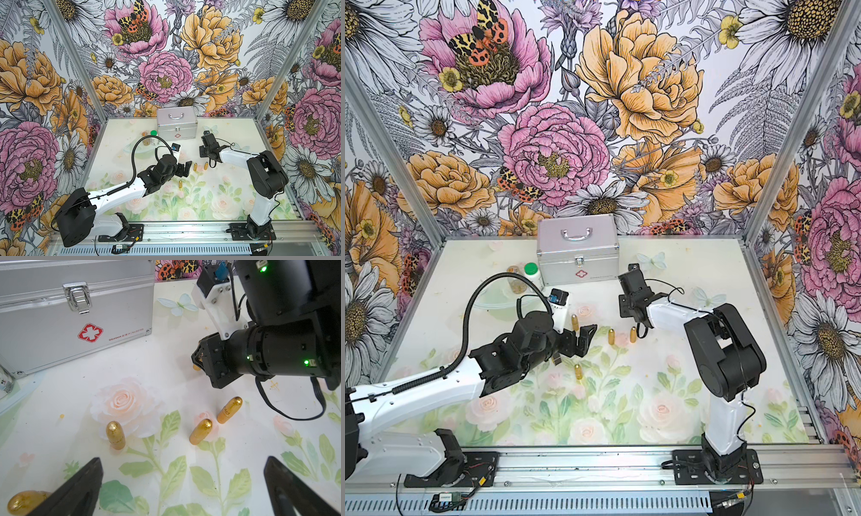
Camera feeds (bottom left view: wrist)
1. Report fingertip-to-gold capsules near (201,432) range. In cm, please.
14 centimetres
